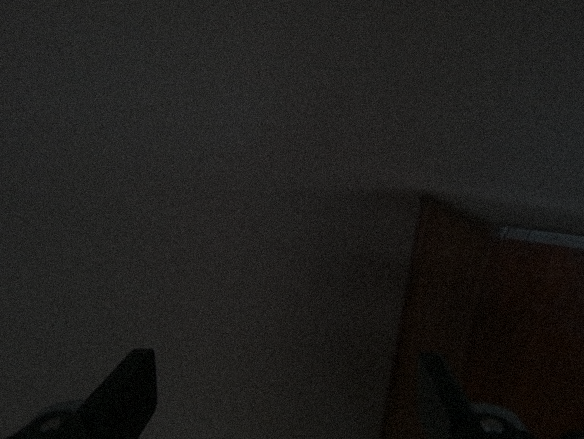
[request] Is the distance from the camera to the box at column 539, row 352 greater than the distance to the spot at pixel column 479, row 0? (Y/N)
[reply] N
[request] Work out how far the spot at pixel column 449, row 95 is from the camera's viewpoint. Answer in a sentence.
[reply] The distance from the camera to the spot at pixel column 449, row 95 is 47.5 cm.
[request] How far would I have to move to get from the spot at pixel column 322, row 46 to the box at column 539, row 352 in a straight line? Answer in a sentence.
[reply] The actual distance between the spot at pixel column 322, row 46 and the box at column 539, row 352 is close to 36.0 cm.
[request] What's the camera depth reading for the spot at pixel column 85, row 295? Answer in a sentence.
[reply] The camera is separated from the spot at pixel column 85, row 295 by 54.5 cm.
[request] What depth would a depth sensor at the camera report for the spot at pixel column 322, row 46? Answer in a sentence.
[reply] The spot at pixel column 322, row 46 sits 47.8 cm from the camera.
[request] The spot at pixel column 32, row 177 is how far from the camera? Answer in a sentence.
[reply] The distance between the camera and the spot at pixel column 32, row 177 comes out to 52.7 cm.
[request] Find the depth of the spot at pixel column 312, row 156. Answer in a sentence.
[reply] The spot at pixel column 312, row 156 sits 49.8 cm from the camera.
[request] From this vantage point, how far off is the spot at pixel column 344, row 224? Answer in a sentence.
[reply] The distance between the camera and the spot at pixel column 344, row 224 comes out to 50.7 cm.
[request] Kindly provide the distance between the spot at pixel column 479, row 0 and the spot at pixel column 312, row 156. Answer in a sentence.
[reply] The estimated distance from the spot at pixel column 312, row 156 to the spot at pixel column 479, row 0 is 24.5 cm.
